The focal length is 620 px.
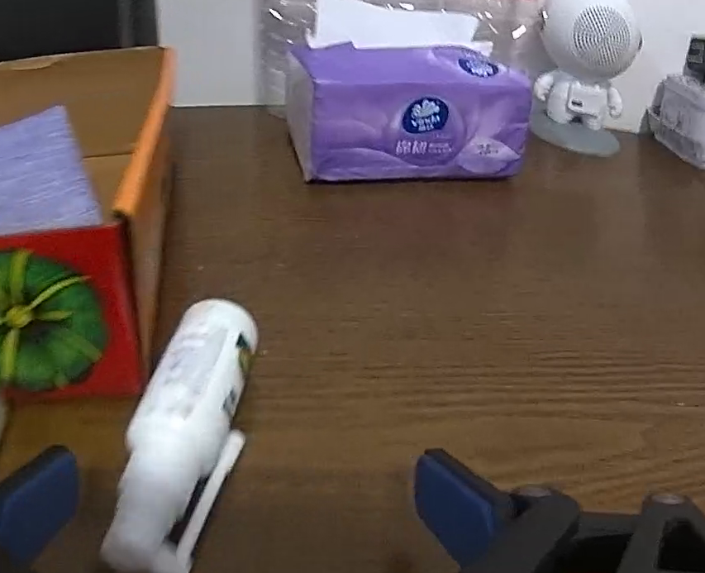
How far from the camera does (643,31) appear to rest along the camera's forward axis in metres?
0.48

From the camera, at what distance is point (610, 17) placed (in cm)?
40.5

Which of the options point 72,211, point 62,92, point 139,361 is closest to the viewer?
point 139,361

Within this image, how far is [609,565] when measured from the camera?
8.5 centimetres

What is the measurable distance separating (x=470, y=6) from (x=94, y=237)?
0.35 meters

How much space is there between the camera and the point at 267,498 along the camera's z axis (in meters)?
0.18

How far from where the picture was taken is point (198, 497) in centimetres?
16.9

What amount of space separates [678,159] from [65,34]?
491mm

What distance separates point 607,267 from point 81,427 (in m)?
0.27

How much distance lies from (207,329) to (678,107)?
47.9 cm

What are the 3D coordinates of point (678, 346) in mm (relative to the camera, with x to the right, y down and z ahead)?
(155, 26, 261)

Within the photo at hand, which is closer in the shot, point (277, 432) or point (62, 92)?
point (277, 432)

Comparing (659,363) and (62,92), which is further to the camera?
(62,92)

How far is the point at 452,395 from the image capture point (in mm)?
224

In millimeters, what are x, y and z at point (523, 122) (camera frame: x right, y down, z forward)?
(108, -100, 362)

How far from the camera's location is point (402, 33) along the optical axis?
1.235 ft

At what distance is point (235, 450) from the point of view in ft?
0.61

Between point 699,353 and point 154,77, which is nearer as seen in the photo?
point 699,353

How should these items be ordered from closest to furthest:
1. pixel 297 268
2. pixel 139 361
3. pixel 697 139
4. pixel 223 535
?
1. pixel 223 535
2. pixel 139 361
3. pixel 297 268
4. pixel 697 139

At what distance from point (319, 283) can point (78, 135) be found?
206mm

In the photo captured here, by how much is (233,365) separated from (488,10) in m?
0.34

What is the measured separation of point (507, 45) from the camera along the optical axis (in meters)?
0.43

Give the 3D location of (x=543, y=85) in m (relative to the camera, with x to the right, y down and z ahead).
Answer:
(0.160, -0.162, 0.466)
